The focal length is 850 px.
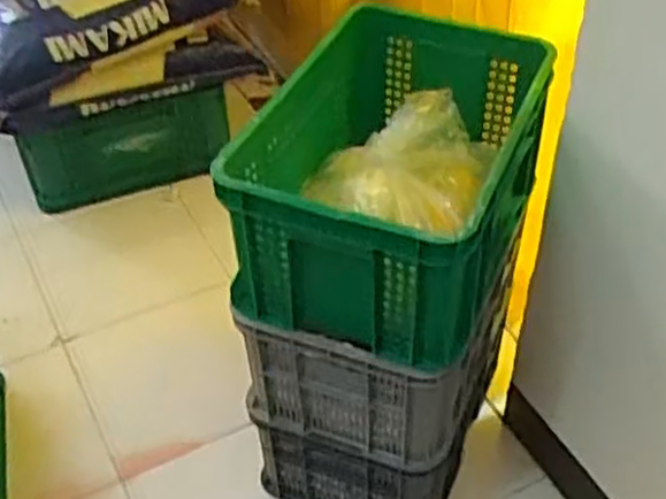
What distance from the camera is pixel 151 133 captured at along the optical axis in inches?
77.03

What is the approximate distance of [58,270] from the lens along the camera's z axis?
77.68 inches

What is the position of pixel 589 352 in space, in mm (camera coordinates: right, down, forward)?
(496, 199, 1613)

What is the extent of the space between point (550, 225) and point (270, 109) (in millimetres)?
542

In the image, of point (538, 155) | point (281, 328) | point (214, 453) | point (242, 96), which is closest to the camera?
point (281, 328)

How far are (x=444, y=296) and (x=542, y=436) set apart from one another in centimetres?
55.8

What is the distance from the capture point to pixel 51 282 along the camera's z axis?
77.44 inches

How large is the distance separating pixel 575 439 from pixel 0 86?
132.3 centimetres

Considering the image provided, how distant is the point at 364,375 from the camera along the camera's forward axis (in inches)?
46.83

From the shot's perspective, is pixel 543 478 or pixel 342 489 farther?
pixel 543 478

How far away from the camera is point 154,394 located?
5.762 ft

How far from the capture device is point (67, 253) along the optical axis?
78.14 inches

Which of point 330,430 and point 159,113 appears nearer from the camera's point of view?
point 330,430

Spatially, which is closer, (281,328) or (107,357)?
(281,328)

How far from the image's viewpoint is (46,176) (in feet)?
6.325

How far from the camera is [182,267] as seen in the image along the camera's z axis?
2.007m

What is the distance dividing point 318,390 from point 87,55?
0.895m

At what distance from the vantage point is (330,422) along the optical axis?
1304mm

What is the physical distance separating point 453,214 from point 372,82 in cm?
26.3

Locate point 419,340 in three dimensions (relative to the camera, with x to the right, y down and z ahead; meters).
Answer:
(0.118, 0.125, 1.162)

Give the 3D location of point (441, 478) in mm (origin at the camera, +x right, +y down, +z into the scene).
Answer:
(163, 346, 1263)

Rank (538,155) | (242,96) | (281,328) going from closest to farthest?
(281,328) < (538,155) < (242,96)

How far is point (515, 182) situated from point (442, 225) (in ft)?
0.461
